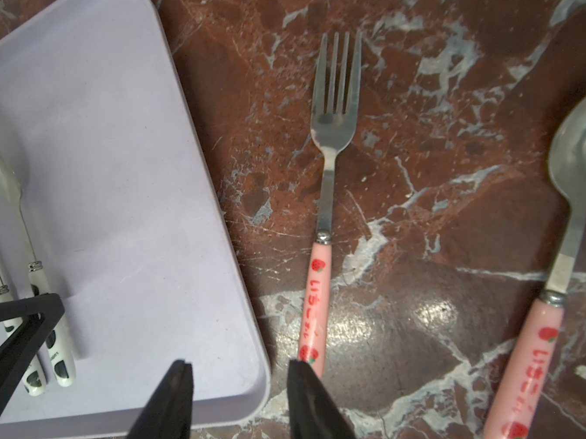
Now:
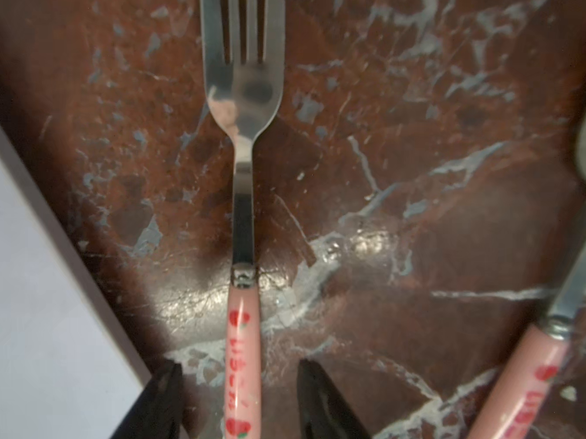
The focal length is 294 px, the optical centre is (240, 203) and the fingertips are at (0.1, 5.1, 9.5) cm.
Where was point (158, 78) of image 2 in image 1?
[284, 119]
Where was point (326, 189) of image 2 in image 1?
[380, 188]
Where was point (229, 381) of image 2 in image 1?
[306, 314]
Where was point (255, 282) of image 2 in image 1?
[330, 245]
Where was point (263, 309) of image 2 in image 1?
[333, 267]
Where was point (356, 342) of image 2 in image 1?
[400, 303]
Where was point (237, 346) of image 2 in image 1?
[315, 285]
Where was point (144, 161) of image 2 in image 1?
[268, 165]
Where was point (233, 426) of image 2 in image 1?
[305, 352]
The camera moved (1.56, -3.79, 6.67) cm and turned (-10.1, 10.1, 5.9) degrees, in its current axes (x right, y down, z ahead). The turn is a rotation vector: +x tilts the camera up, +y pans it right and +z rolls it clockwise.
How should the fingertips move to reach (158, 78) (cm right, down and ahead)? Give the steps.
In image 1: (284, 119)
Lens distortion: small
With the camera's turn undone = (284, 119) rotated by (10.1, -10.1, -5.9) degrees = (221, 59)
Parallax in x = 221 - 158 = 63 px
Pixels from centre = 221 - 240 = -19 px
Depth = (focal length × move right - pixels from centre × move ahead) / parallax = (294 × 1.56 - (-19) × 6.67) / 63 = (458.64 - (-126.73)) / 63 = 585.37 / 63 = 9.3 cm
Right of the camera ≈ -2.6 cm
Down from the camera ≈ -3.7 cm
Offset = (right, down, depth) - fingertips = (-2.6, -3.7, 9.3) - (0.1, 5.1, 9.5) = (-2.7, -8.8, -0.2) cm
Between the fingers? no
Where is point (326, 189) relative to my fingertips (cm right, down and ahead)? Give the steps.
In image 1: (380, 188)
Lens distortion: small
With the camera's turn undone = (380, 188) rotated by (10.1, -10.1, -5.9) degrees = (319, 126)
Parallax in y = 126 - 189 = -63 px
Pixels from centre = 126 - 203 = -77 px
Depth = (focal length × move down - pixels from centre × move ahead) / parallax = (294 × (-3.79) - (-77) × 6.67) / (-63) = (-1114.26 - (-513.59)) / (-63) = -600.67 / (-63) = 9.5 cm
Right of the camera = (x - centre x) × depth / focal length = (326 - 240) × 9.5 / 294 = 2.8 cm
Down from the camera = (y - centre y) × depth / focal length = (189 - 203) × 9.5 / 294 = -0.5 cm
Offset = (right, down, depth) - fingertips = (2.8, -0.5, 9.5) - (0.1, 5.1, 9.5) = (2.7, -5.6, 0.0) cm
Between the fingers? no
